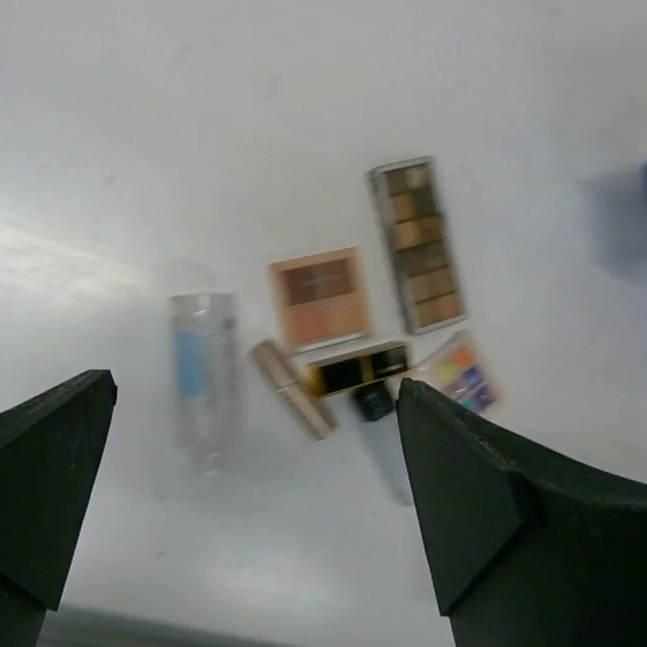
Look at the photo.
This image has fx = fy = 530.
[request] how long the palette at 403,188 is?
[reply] About 5.1 in
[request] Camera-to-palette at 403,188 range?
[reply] About 15.9 in
